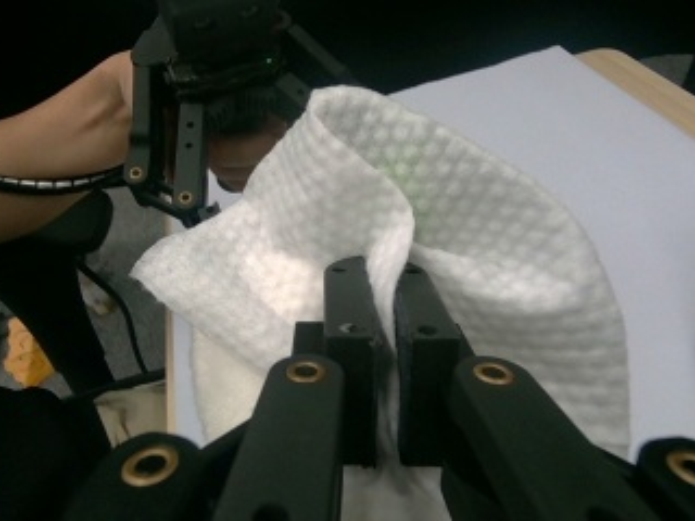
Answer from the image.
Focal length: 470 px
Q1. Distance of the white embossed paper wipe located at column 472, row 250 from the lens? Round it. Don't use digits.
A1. eleven centimetres

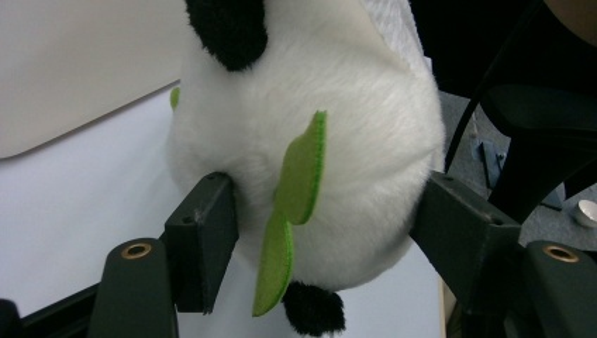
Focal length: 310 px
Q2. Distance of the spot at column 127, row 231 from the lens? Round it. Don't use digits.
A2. twenty-two centimetres

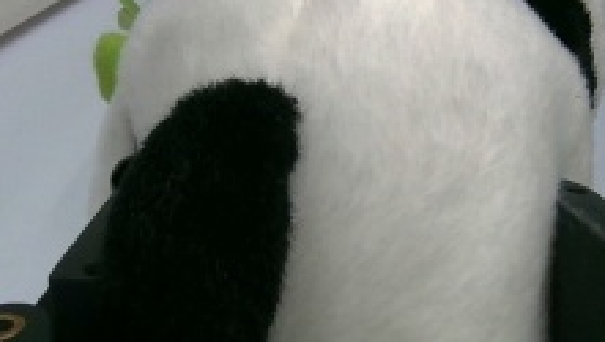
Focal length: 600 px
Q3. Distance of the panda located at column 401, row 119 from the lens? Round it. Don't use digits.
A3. eight centimetres

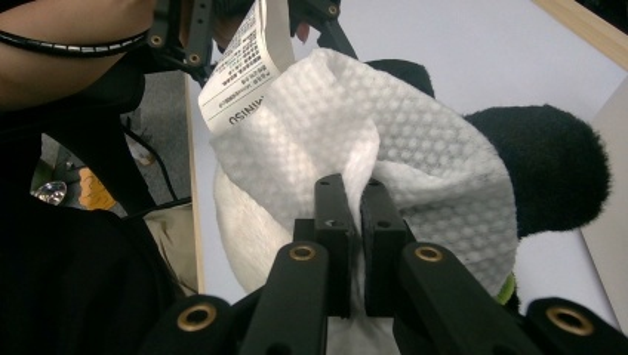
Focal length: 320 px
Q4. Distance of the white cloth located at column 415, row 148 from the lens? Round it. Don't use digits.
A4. eleven centimetres

